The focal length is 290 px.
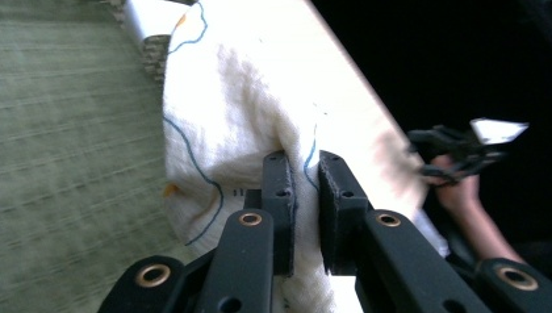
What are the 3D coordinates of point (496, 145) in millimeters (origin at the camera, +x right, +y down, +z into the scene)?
(386, -20, 496)

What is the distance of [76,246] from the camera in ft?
0.66

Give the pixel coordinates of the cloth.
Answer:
(247, 117)

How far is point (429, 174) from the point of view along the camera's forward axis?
0.51m

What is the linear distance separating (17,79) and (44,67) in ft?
0.07

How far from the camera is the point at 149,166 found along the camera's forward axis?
25.8 centimetres

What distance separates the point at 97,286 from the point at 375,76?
3.296 feet

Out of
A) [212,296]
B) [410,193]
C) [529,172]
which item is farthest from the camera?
[529,172]

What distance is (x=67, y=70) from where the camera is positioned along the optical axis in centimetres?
24.9

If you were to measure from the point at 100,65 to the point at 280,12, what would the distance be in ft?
1.31

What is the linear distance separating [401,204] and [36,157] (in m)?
0.52

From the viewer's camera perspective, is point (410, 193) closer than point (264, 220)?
No

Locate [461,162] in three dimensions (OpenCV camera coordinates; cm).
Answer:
(33.7, 1.1, 51.3)

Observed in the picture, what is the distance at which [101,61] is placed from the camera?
27.2 centimetres

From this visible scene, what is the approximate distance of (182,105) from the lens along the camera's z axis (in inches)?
4.51

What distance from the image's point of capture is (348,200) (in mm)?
75

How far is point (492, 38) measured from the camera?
3.010 feet

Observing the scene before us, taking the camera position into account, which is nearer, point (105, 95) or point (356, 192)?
point (356, 192)
